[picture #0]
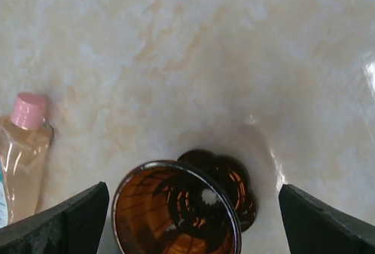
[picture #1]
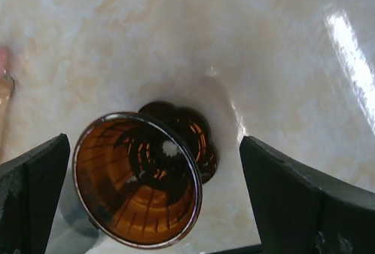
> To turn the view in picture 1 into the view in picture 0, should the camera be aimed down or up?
up
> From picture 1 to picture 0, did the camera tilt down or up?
up
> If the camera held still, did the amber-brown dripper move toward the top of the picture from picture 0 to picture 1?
yes
